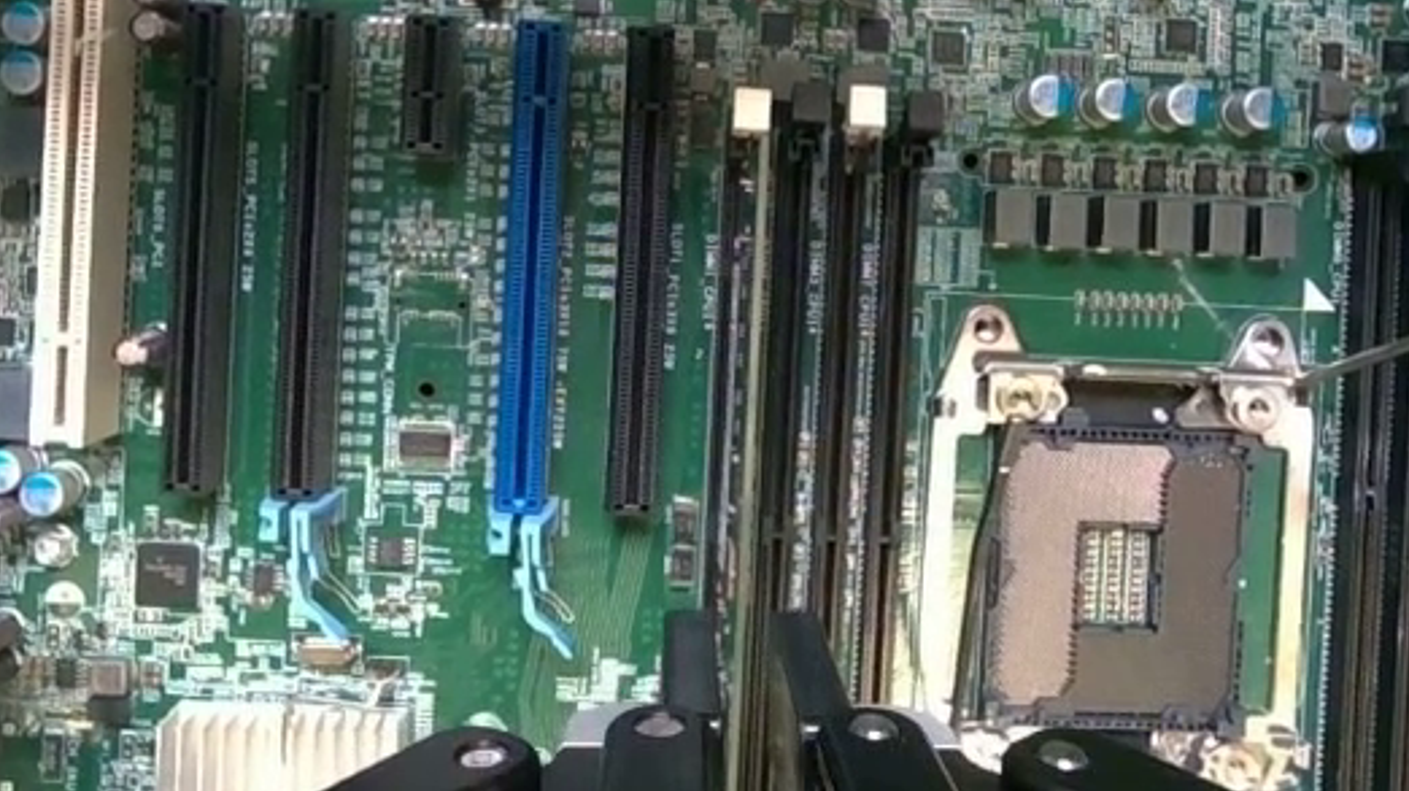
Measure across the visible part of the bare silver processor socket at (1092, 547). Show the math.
Real size: about 7.9 cm
Opposite edges: (923, 539), (1311, 558)
Apparent size = sqrt((1311 - 923)^2 + (558 - 539)^2) = 388 px
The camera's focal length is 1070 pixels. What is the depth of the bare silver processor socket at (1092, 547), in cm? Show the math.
Distance from the camera = focal length * real size / apparent size = 1070 * 7.9 / 388 = 21.8 cm
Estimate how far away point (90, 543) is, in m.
0.201
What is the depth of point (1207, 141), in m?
0.208
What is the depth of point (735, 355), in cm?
20.4
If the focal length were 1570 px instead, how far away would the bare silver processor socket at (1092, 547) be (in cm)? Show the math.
Distance from the camera = focal length * real size / apparent size = 1570 * 7.9 / 388 = 32.0 cm
